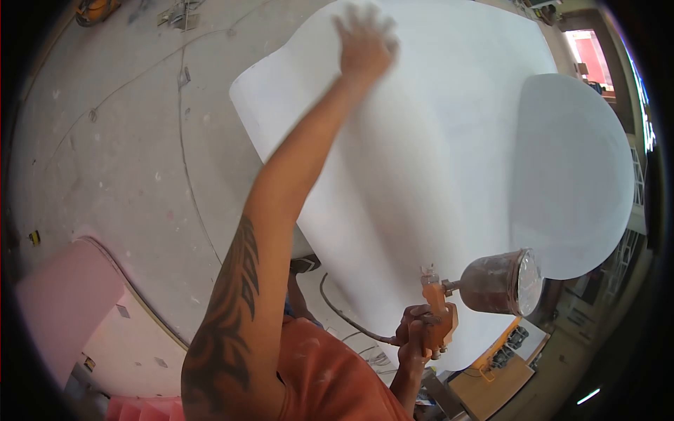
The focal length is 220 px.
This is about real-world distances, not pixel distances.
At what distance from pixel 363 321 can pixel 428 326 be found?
52.1cm

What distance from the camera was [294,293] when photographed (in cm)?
91.6

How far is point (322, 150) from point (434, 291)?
0.252 metres

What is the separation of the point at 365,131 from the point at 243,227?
29.0 centimetres

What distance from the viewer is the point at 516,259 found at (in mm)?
155

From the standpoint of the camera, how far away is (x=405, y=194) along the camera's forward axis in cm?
42.0

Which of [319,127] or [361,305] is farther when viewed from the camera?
[361,305]

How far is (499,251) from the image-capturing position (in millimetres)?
518

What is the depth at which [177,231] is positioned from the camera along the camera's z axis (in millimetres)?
1005

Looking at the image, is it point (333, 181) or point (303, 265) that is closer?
point (333, 181)

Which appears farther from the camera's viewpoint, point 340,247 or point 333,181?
point 340,247

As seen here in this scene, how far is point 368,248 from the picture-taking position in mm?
531

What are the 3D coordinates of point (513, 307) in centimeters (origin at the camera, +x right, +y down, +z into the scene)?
(18.4, 10.8, 14.1)

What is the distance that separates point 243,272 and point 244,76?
489 millimetres

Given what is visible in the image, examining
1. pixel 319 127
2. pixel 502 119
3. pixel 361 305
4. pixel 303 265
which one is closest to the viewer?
pixel 319 127

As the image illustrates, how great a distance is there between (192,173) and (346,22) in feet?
3.476

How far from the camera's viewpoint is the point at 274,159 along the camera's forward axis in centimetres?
25.2

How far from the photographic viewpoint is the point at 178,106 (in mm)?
877

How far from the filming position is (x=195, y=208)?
1016 millimetres

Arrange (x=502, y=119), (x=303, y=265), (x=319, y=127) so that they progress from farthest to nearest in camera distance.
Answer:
1. (x=303, y=265)
2. (x=502, y=119)
3. (x=319, y=127)

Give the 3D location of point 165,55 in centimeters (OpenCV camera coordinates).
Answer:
(-100.3, -87.3, 75.2)

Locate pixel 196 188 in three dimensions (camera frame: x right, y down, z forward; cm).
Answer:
(-75.4, -7.3, 100.7)

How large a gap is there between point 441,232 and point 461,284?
0.211 metres
